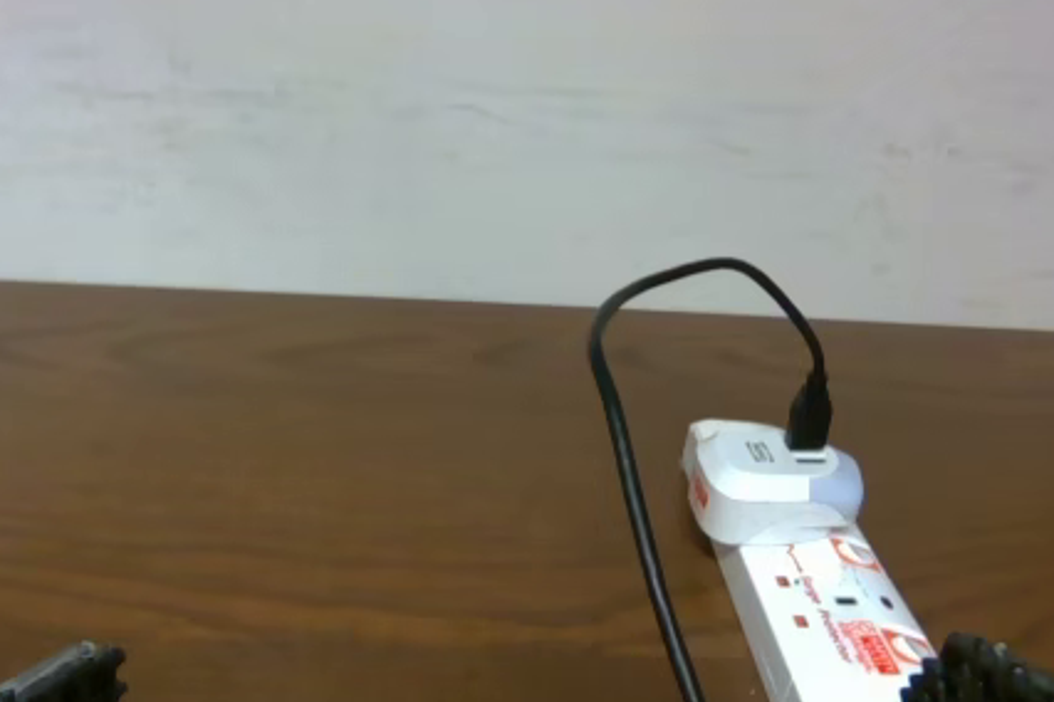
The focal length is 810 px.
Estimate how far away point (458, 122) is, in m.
0.556
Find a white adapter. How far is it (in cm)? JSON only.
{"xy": [839, 643], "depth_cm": 29.5}
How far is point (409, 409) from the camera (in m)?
0.476
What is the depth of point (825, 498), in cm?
33.7
